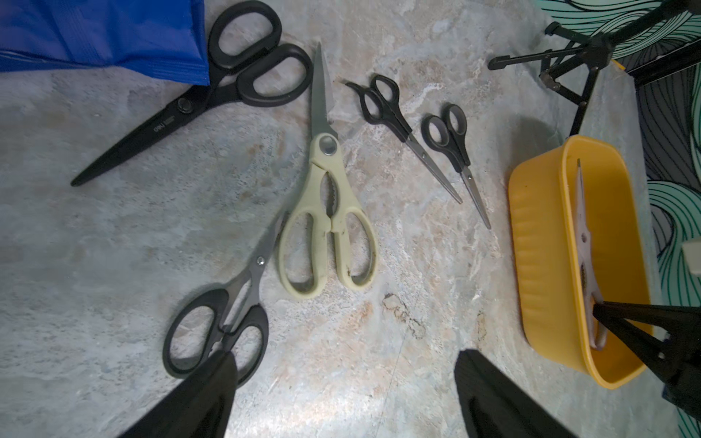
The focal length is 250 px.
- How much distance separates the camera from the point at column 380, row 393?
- The point at column 380, row 393 appears at a camera distance of 206mm.
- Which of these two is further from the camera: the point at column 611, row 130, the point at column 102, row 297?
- Given the point at column 611, row 130 and the point at column 102, row 297, the farther one from the lens is the point at column 611, row 130.
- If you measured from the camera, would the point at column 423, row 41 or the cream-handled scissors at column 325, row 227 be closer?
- Between the point at column 423, row 41 and the cream-handled scissors at column 325, row 227, the one that comes first in depth is the cream-handled scissors at column 325, row 227.
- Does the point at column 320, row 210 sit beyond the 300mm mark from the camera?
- nope
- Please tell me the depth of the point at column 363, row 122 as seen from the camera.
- Relative to the camera, the point at column 363, row 122 sits at a depth of 227mm.
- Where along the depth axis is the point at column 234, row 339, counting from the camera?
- The point at column 234, row 339 has a depth from the camera of 159mm.
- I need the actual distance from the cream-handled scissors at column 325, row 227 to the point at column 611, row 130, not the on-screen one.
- From the cream-handled scissors at column 325, row 227 to the point at column 611, row 130 it is 606mm.
